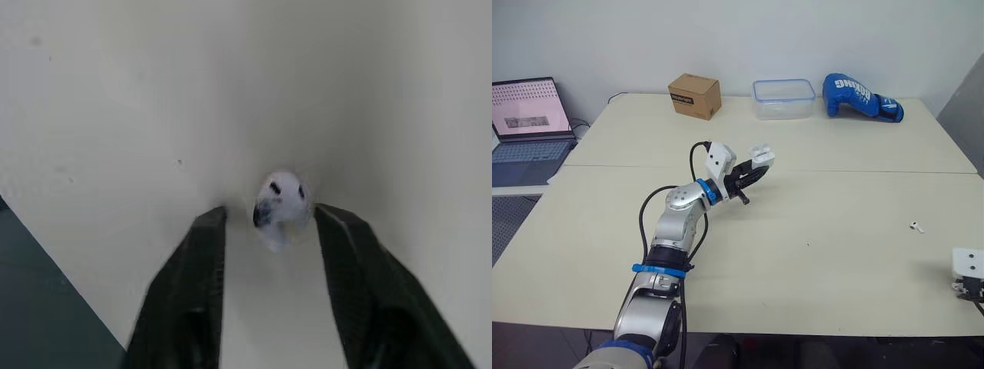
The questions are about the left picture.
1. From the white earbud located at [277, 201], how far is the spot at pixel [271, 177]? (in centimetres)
0.8
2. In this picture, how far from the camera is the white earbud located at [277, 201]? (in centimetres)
9.2
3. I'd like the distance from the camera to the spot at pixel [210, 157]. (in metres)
0.093
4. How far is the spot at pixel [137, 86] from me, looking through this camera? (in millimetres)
85
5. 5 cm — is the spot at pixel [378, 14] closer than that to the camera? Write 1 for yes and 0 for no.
0
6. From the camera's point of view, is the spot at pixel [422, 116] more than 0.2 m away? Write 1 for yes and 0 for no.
0
